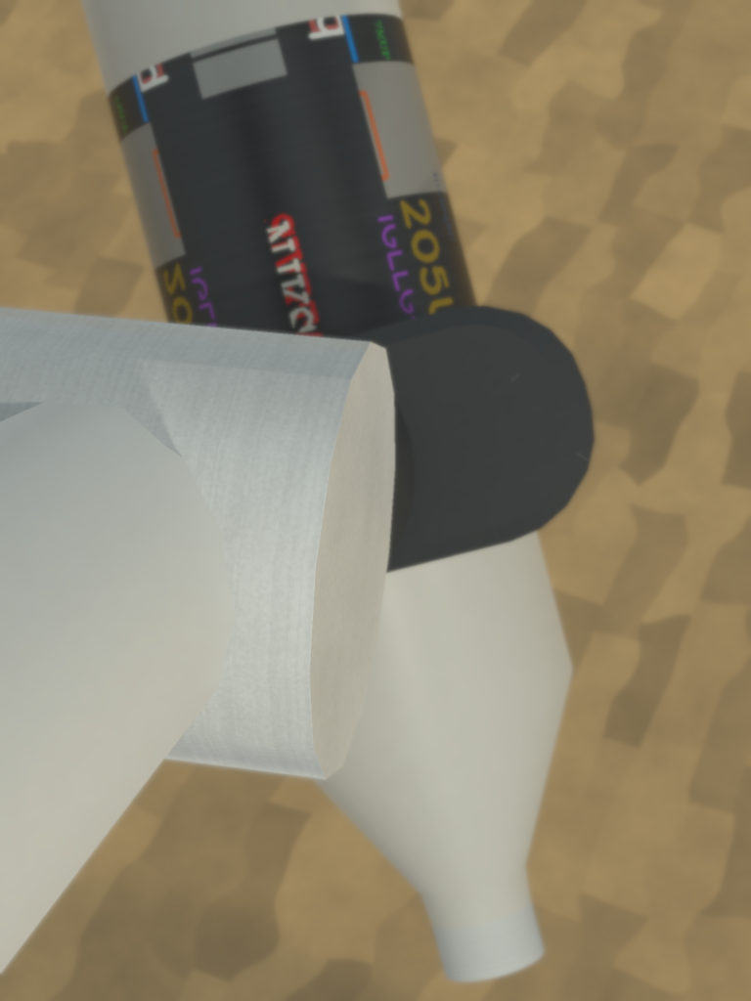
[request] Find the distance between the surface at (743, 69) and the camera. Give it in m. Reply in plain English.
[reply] It's about 2.00 meters away.
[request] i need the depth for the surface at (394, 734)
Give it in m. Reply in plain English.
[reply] 0.54 meters.
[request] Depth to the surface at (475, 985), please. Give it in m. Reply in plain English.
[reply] Roughly 1.41 meters.
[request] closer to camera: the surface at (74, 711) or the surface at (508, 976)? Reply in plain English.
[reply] Closer: the surface at (74, 711)
